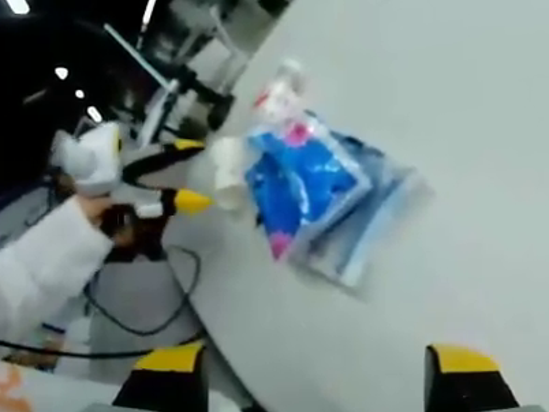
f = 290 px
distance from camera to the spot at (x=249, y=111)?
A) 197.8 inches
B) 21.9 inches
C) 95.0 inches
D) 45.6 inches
B) 21.9 inches

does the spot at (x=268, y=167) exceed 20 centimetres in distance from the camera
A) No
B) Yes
B) Yes

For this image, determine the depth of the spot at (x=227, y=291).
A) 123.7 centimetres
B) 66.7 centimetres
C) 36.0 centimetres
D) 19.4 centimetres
C) 36.0 centimetres

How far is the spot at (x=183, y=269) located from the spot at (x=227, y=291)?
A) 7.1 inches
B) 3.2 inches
A) 7.1 inches

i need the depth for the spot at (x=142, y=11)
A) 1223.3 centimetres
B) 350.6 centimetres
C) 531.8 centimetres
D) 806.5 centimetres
B) 350.6 centimetres

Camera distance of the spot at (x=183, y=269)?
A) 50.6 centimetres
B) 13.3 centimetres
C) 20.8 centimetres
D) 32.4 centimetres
A) 50.6 centimetres

